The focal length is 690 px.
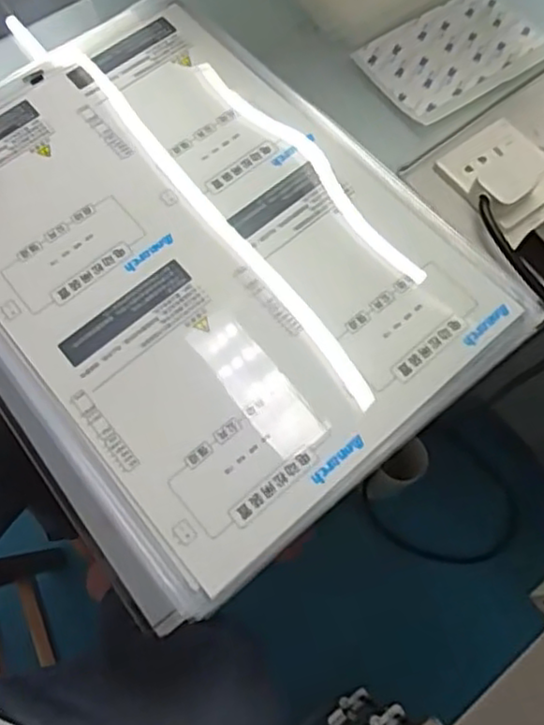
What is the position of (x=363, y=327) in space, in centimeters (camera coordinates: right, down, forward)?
(5.9, -2.4, 45.9)

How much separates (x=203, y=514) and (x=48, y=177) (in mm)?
263

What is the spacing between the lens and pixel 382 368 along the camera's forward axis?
45.0 cm

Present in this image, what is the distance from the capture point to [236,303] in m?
0.450

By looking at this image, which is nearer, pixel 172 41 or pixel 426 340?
pixel 426 340

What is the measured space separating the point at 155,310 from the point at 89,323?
4.4 cm

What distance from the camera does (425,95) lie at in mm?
628

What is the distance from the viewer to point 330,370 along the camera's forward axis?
17.26 inches

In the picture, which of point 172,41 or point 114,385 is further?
point 172,41

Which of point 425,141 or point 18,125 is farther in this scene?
point 425,141

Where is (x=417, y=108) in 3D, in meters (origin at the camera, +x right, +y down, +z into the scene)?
(0.131, -0.230, 0.621)

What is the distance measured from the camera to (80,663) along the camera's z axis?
58.9 centimetres

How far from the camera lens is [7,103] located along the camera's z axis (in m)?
0.499

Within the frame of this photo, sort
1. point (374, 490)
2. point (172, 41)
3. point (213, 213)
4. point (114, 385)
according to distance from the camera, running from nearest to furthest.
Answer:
point (114, 385), point (213, 213), point (172, 41), point (374, 490)

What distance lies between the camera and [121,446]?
1.362 ft

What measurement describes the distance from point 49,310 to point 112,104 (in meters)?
0.173

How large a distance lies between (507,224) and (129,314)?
0.343 meters

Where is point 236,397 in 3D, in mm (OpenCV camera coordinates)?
(-23, 21, 432)

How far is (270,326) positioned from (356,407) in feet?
0.239

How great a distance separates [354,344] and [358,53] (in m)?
0.336

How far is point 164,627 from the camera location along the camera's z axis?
465 mm

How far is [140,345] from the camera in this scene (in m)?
0.439

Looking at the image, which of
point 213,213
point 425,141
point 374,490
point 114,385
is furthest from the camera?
point 374,490
